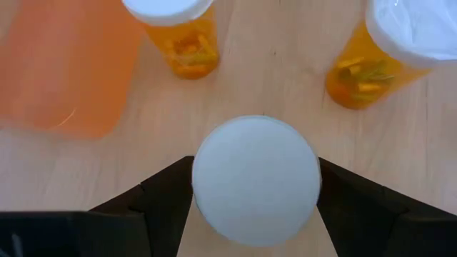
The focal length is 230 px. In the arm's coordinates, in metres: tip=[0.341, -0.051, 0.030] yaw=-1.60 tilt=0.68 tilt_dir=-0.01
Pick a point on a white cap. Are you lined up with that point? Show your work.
White cap: pixel (207, 178)
Spot straight below the gripper: (251, 171)
Error right in the picture ≈ -0.017 m
Error up in the picture ≈ -0.007 m
Picture right, in the arm's axes = (cos(yaw), sin(yaw)) = (cos(-1.60), sin(-1.60)) = (-0.029, -1.000)
Picture up, in the arm's axes = (-sin(yaw), cos(yaw)) = (1.000, -0.029)
Move = error right * picture right + error up * picture up = -0.017 * (-0.029, -1.000) + (-0.007) * (1.000, -0.029) = (-0.007, 0.017) m
Target = tip + move = (0.341, -0.051) + (-0.007, 0.017) = (0.334, -0.034) m
Distance to move = sqrt((-0.007)^2 + 0.017^2) = 0.018 m
Lined up (within 0.02 m)? 0.018 < 0.02, so yes
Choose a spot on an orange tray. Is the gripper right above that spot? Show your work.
Orange tray: pixel (58, 64)
Spot straight below the gripper: (251, 171)
Error right in the picture ≈ -0.139 m
Error up in the picture ≈ 0.086 m
Picture right, in the arm's axes = (cos(yaw), sin(yaw)) = (cos(-1.60), sin(-1.60)) = (-0.029, -1.000)
Picture up, in the arm's axes = (-sin(yaw), cos(yaw)) = (1.000, -0.029)
Move = error right * picture right + error up * picture up = -0.139 * (-0.029, -1.000) + 0.086 * (1.000, -0.029) = (0.090, 0.137) m
Target = tip + move = (0.341, -0.051) + (0.090, 0.137) = (0.431, 0.086) m
Distance to move = sqrt(0.090^2 + 0.137^2) = 0.164 m
Lined up (within 0.02 m)? 0.164 >= 0.02, so no
